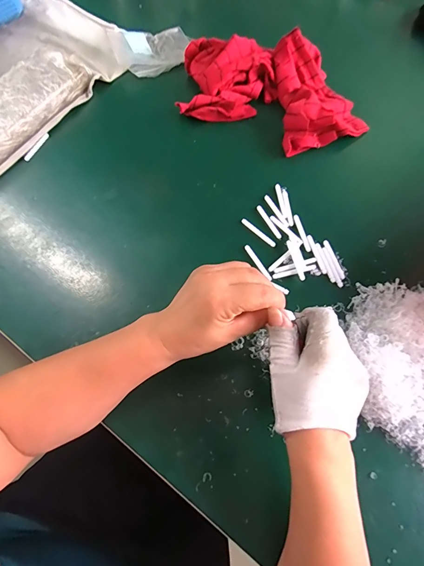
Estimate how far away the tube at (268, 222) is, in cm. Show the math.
Edges: (257, 205), (280, 239)
Real size ≈ 5.8 cm
Apparent size = √((280 − 257)² + (239 − 205)²) = 41 px
Focal length ≈ 330 px
Depth = focal length × real size / apparent size = 330 × 5.8 / 41 = 46.7 cm
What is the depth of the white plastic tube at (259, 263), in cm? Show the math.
Edges: (245, 245), (270, 281)
Real size ≈ 5.9 cm
Apparent size = √((270 − 245)² + (281 − 245)²) = 44 px
Depth = focal length × real size / apparent size = 330 × 5.9 / 44 = 44.3 cm
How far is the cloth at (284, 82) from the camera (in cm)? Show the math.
Edges: (175, 103), (352, 103)
Real size ≈ 28.9 cm
Apparent size = 352 − 175 = 177 px
Depth = focal length × real size / apparent size = 330 × 28.9 / 177 = 53.9 cm
